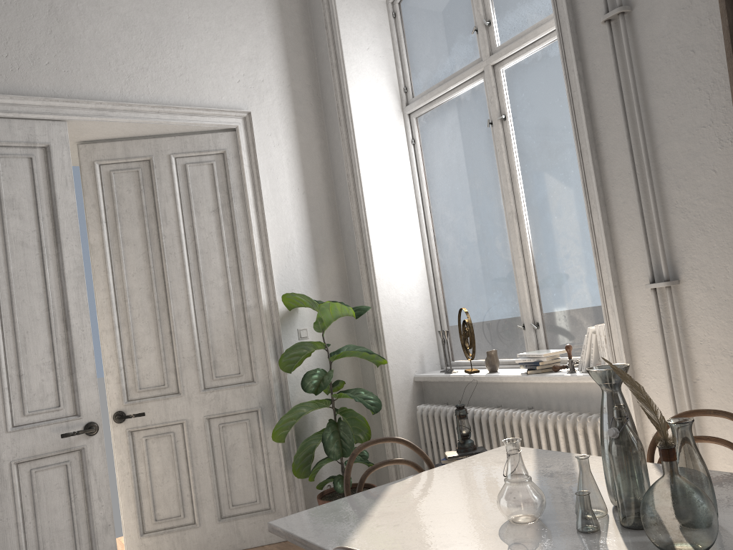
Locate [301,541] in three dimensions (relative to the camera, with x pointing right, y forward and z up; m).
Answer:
(-0.19, 1.87, -0.77)

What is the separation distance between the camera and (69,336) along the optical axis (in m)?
3.68

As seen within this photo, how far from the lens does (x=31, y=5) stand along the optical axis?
3764 mm

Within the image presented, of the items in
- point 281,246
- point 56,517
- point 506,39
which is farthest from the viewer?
point 281,246

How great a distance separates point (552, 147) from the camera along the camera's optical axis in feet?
12.1

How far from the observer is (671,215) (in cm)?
260

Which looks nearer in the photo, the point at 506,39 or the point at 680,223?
the point at 680,223

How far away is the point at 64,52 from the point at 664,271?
355 centimetres

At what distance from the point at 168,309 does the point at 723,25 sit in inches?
135

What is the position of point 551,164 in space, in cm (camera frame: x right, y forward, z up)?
(108, 370, 68)

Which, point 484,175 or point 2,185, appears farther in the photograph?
point 484,175

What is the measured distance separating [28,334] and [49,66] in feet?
5.21

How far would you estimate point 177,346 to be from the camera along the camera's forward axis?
4.21m

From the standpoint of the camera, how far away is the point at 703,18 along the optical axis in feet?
7.94

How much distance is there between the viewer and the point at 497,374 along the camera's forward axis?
3.81m

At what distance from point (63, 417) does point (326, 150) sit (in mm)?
2535

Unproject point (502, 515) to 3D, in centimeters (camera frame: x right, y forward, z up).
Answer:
(39, 182, -67)

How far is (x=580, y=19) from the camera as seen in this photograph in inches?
113

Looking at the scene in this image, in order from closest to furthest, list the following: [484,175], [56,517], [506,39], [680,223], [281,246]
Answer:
[680,223]
[56,517]
[506,39]
[484,175]
[281,246]

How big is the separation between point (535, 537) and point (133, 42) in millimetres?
3803

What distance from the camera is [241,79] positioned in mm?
4454

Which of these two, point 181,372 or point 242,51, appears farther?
point 242,51

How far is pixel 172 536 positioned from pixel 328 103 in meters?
3.19
